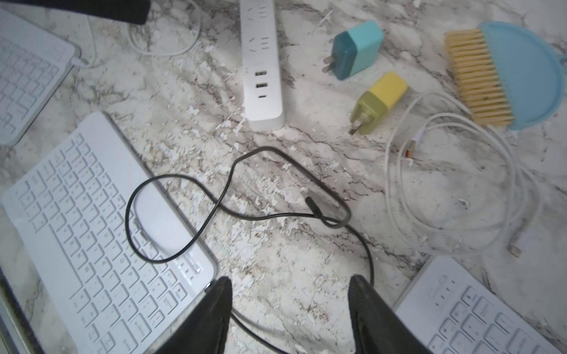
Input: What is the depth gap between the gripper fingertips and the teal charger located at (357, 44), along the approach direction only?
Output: 16.7 centimeters.
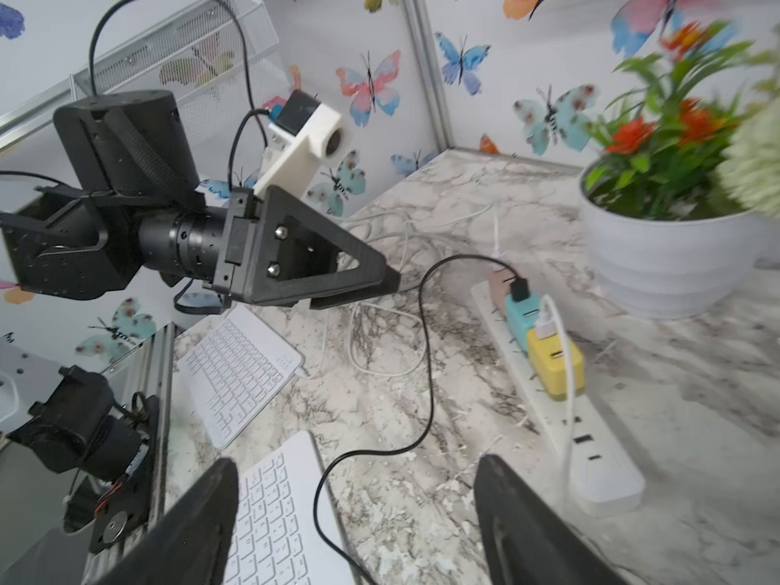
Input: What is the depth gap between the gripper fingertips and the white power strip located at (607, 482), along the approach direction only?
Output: 8.2 centimeters.
